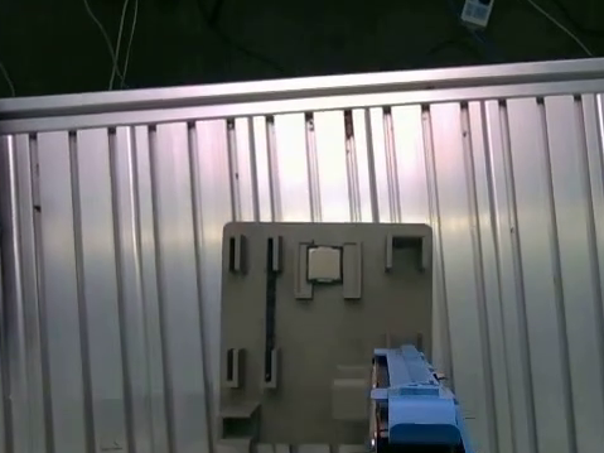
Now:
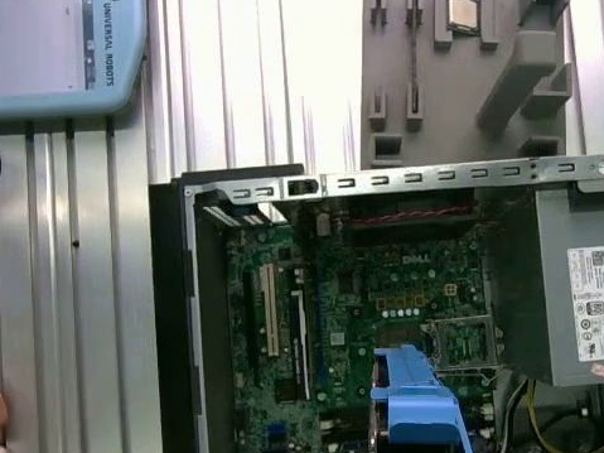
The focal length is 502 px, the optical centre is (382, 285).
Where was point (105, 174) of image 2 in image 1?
out of view
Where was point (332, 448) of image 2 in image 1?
out of view
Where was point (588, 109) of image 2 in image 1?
[457, 358]
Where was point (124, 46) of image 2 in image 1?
out of view
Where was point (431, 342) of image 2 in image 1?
out of view
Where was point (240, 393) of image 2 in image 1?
out of view
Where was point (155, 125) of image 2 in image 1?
[11, 378]
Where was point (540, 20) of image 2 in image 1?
[407, 269]
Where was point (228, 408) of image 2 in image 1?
out of view
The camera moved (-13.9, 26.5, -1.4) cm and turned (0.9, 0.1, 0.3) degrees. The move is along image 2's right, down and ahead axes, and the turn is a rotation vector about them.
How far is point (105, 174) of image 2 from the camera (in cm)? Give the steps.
Match in image 1: out of view, so can't triangulate
Estimated depth ≈ 49.9 cm
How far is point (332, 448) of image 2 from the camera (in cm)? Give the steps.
Match in image 1: out of view, so can't triangulate
Estimated depth ≈ 46.3 cm
